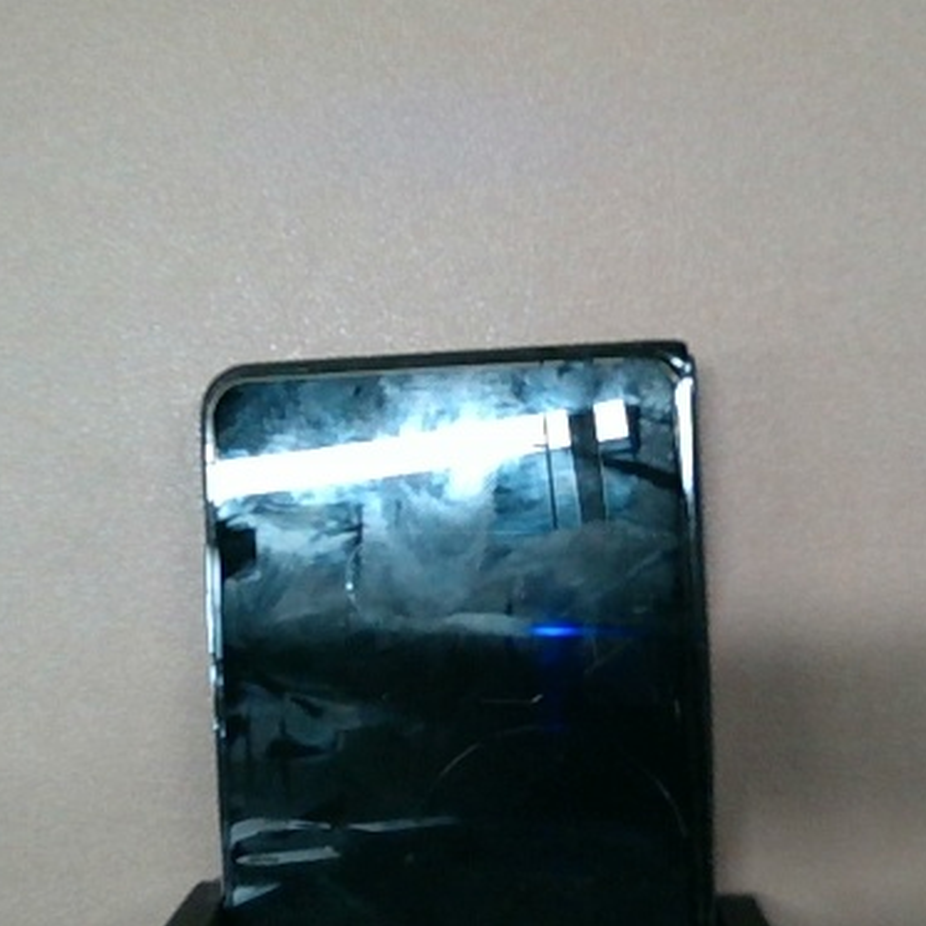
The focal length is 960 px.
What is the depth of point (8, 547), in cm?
14.8
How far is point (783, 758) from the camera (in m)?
0.146
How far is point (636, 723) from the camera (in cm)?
13.8
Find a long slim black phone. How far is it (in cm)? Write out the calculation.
Pixel: (458, 587)
Opposite edges: (221, 774), (707, 752)
Apparent size = √((707 − 221)² + (774 − 752)²) = 486 px
Actual size ≈ 7.0 cm
Depth = focal length × actual size / apparent size = 960 × 7.0 / 486 = 13.8 cm
